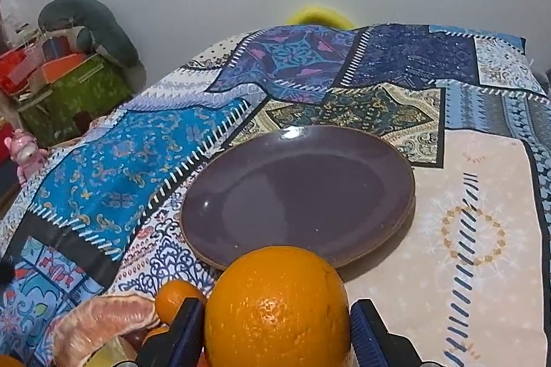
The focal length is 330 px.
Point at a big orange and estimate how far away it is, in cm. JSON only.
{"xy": [277, 332], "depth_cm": 9.8}
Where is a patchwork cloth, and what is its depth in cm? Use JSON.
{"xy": [489, 214], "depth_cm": 22.3}
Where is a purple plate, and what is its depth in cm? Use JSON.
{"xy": [301, 197], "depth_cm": 27.9}
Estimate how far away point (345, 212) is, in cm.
25.2
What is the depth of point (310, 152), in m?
0.312
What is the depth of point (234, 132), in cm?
38.9
